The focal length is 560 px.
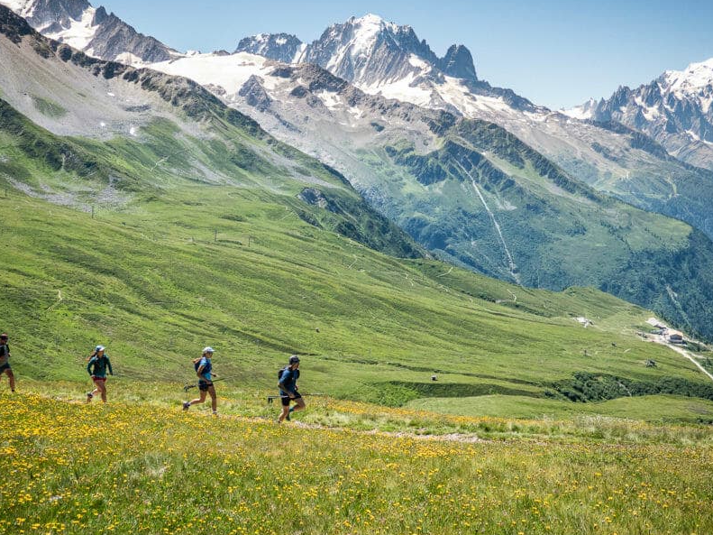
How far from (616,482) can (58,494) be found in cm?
1774

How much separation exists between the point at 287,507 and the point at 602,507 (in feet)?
30.6

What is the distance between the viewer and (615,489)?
1848 cm

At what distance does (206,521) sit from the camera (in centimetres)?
1519

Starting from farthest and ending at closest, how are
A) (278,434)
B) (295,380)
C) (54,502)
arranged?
(295,380) > (278,434) > (54,502)

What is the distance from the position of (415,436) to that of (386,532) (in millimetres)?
16366

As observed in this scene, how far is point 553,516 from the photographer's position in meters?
16.2

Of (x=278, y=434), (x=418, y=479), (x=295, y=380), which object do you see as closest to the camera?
(x=418, y=479)

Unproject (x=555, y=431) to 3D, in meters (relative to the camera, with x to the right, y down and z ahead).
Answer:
(12.02, 9.97, 34.30)

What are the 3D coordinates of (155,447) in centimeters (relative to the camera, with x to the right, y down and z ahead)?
(-735, 658, 2034)

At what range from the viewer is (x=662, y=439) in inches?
1257

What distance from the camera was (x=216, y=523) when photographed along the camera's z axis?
1502cm

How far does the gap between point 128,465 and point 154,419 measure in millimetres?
8139

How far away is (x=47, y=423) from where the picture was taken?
2303cm

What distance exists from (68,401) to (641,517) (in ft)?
101

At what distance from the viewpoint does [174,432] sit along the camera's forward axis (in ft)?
76.2

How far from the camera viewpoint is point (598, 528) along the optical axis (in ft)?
50.2

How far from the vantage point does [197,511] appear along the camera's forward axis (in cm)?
1574

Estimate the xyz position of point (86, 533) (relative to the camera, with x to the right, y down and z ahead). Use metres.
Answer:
(-6.80, 6.70, 13.92)

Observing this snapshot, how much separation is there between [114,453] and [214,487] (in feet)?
14.6

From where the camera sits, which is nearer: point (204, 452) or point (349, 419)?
point (204, 452)

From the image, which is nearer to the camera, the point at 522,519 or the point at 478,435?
the point at 522,519
